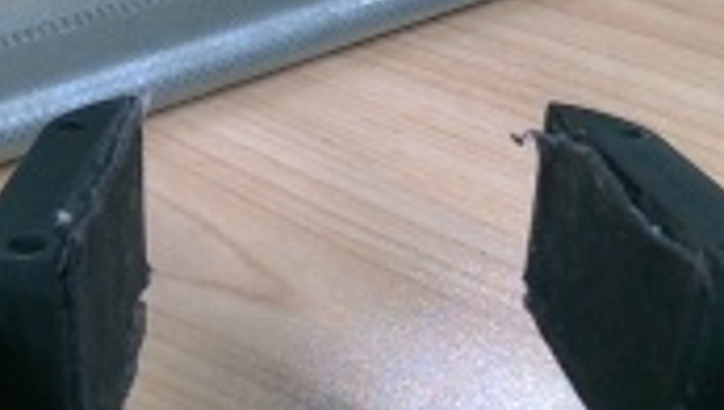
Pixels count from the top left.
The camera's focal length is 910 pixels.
farther from camera: the spot at 445,403 or the spot at 667,391? Answer: That would be the spot at 445,403.
is the spot at 600,161 nearer to camera compared to the spot at 382,127 Answer: Yes.
Along the viewing direction, how far away is the spot at 441,370? Roughly is fine. Answer: Maybe 135 mm.
How far from the camera would you say the spot at 52,282 is? Roughly is fine. Answer: 69 mm from the camera.
How much distance lies between the spot at 667,391 and the spot at 441,370, point to point? Roughly is fine. Answer: roughly 58 mm
Now find how far the spot at 445,403 is from the spot at 600,161. Roughly is fine. Answer: It's about 54 mm.
The spot at 382,127 to the spot at 52,282, how far? Roughly is fine. Answer: That's roughly 94 mm.
how far away is the spot at 77,131 from the camera in this shot
Roughly is fine. Answer: Approximately 92 mm.
